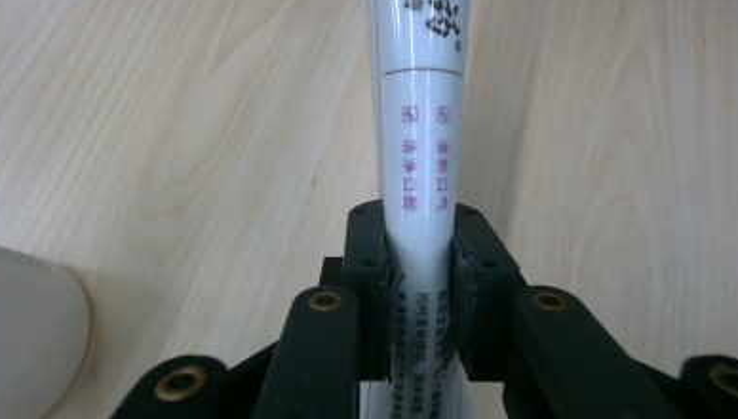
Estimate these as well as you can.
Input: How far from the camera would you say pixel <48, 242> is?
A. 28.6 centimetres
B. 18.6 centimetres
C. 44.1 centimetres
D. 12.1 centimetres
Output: B.
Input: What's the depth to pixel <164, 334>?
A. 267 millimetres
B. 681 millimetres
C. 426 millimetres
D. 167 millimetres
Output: D.
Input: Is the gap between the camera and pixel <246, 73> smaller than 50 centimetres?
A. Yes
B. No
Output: A.
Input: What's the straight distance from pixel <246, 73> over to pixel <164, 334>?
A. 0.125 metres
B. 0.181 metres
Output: A.
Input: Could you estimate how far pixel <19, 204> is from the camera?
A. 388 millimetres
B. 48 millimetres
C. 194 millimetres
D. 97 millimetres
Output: C.
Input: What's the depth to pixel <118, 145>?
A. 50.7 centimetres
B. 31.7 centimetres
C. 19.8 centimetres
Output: C.
